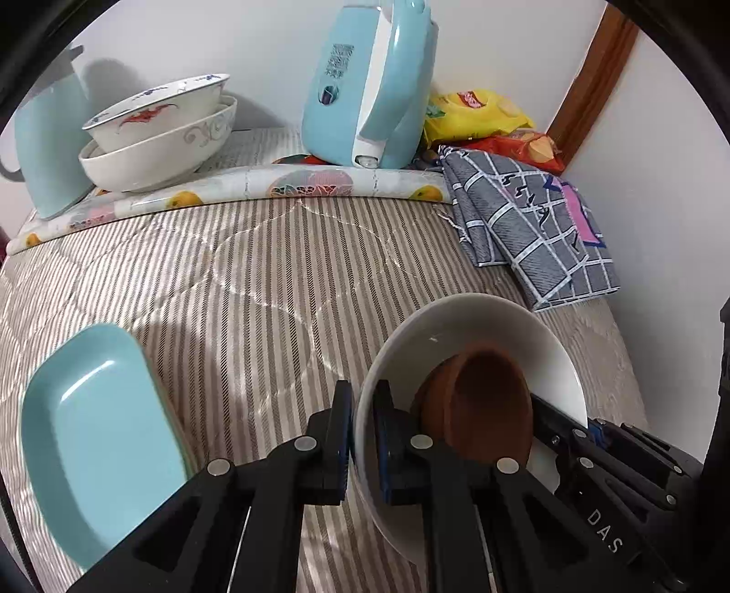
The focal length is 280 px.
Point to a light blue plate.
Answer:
[91,429]

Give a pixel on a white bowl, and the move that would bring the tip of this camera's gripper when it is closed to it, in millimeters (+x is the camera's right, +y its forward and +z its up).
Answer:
(474,324), offset (56, -1, 31)

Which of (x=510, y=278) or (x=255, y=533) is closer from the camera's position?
(x=255, y=533)

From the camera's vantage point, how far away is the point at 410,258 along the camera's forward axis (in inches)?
9.58

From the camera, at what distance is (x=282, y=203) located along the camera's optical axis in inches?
9.66

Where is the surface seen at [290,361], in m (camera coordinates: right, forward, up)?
(-0.045, 0.176, -0.029)

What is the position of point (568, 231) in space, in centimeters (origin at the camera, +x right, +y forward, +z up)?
(26.4, 27.2, 10.8)

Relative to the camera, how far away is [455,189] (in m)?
0.25

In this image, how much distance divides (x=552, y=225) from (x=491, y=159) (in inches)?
4.37

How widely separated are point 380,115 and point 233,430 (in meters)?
0.26

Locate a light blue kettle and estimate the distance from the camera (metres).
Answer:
[369, 86], 0.196 metres

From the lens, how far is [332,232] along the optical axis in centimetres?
23.8

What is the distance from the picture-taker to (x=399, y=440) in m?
0.08

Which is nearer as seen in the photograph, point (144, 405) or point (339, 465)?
point (339, 465)

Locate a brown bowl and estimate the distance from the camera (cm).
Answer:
[488, 405], 12.5 cm

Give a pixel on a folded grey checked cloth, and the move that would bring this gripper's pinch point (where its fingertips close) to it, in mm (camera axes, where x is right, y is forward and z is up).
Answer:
(529,232), offset (151, 79, 110)

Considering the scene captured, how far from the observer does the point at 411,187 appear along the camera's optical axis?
263 millimetres

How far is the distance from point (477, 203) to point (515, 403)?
7.58 inches

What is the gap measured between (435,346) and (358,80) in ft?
0.82

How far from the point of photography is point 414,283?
23.0cm

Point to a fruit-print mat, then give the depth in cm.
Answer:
(292,187), 23.4 cm

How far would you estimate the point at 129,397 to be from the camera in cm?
12.3

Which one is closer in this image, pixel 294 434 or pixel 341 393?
pixel 341 393
